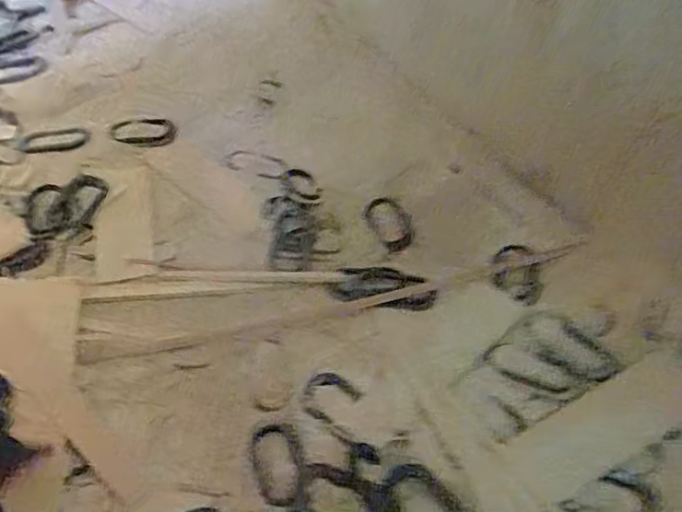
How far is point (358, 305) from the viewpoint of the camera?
0.677 metres

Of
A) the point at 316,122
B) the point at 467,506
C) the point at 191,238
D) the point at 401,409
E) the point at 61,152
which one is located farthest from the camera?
the point at 316,122

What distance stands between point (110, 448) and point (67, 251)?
291mm

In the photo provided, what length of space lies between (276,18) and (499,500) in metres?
0.827

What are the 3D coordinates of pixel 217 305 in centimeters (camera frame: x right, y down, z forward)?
(-14.8, 5.9, 67.9)

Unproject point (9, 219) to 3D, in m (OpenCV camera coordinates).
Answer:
(-0.431, -0.047, 0.736)

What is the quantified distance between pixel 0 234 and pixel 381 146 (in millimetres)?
549

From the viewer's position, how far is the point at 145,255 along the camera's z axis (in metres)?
0.727

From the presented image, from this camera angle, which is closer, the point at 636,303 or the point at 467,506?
the point at 467,506

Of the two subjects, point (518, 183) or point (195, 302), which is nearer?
point (195, 302)

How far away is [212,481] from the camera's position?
52.7 cm

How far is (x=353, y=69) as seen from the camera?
95.8 centimetres

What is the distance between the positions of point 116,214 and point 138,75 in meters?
0.303

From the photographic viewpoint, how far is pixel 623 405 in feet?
1.871

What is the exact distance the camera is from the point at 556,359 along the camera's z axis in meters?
0.614

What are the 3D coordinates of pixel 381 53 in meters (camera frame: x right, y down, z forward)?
(0.068, -0.343, 0.958)

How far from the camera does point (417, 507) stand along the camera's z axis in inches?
19.97

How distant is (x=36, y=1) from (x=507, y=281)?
1.036 meters

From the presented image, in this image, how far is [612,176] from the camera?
73.2 centimetres

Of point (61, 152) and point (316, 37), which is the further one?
point (316, 37)

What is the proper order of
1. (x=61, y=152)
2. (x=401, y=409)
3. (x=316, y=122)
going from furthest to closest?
1. (x=316, y=122)
2. (x=61, y=152)
3. (x=401, y=409)

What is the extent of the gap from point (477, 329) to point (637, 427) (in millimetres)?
183

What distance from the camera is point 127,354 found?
2.027 ft
